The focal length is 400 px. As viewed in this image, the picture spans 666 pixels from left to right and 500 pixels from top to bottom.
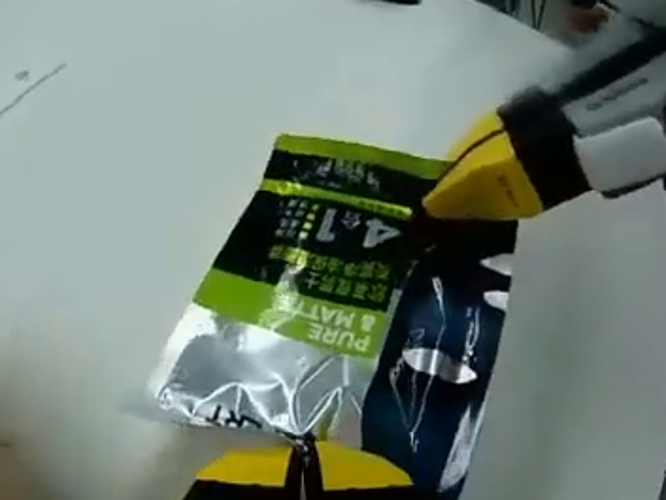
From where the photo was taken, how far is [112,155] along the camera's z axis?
222mm

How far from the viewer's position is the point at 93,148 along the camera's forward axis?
8.82 inches

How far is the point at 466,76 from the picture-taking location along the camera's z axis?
33.2 cm

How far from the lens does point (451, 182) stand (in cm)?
14.0

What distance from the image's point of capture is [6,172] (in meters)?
0.205

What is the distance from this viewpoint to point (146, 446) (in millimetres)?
140

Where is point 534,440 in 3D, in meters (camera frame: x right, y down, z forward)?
(0.103, 0.094, 0.165)

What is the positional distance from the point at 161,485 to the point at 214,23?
1.229 ft

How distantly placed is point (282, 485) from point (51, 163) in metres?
0.250

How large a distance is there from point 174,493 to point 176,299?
0.091 metres

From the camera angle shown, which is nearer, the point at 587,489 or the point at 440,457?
the point at 440,457

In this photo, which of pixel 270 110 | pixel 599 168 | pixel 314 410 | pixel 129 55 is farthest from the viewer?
pixel 129 55

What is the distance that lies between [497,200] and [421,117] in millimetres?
169

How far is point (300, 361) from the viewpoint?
0.137m

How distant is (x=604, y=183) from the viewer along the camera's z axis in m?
0.103

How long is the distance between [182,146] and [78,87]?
13.4cm

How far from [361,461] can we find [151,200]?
0.179 metres

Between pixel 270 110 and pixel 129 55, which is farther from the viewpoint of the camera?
pixel 129 55

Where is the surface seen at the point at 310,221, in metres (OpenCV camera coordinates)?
(-0.009, -0.012, 0.167)

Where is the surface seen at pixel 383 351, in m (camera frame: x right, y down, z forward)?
(0.018, 0.036, 0.136)

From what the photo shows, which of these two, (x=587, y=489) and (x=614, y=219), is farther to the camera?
(x=614, y=219)

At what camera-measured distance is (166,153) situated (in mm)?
228

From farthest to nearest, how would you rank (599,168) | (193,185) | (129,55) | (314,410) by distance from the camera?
1. (129,55)
2. (193,185)
3. (314,410)
4. (599,168)
